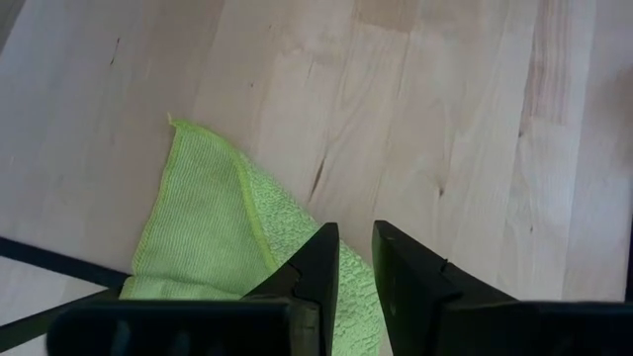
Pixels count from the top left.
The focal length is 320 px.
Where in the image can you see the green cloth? (x=214, y=237)
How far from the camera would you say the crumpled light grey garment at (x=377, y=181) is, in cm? Not in frame
